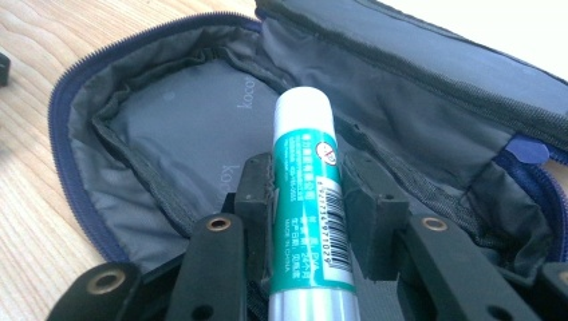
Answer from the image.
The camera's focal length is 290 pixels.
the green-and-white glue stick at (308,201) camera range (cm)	8.6
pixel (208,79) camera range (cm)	18.5
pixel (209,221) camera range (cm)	7.0
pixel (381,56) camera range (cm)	14.6
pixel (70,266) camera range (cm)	13.1
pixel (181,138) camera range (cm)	15.8
